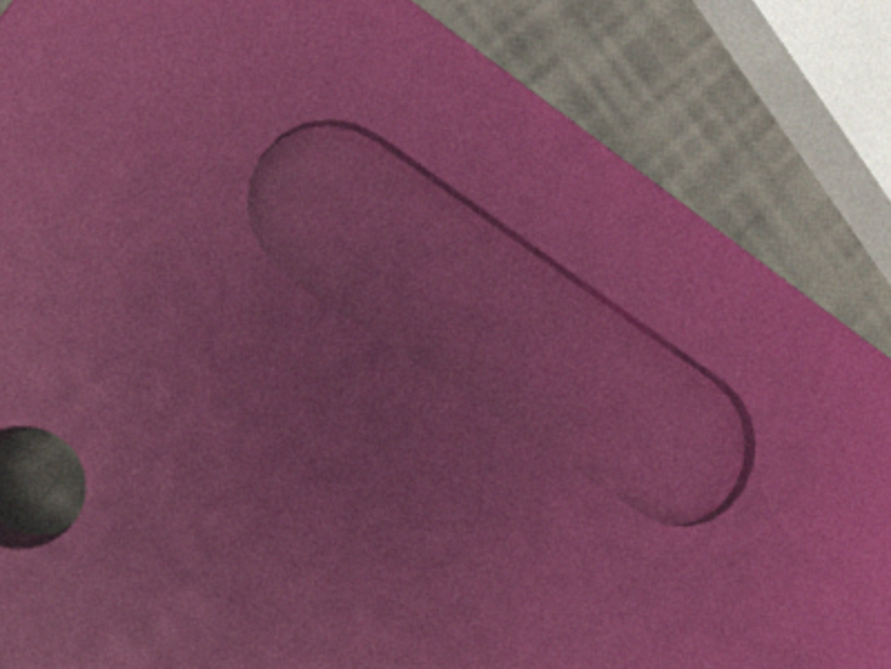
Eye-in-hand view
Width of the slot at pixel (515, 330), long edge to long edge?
0.022 m
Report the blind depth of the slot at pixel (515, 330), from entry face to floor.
0.003 m
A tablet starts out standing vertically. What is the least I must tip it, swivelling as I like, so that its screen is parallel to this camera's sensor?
76 degrees
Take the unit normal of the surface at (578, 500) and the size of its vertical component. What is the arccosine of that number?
0 degrees
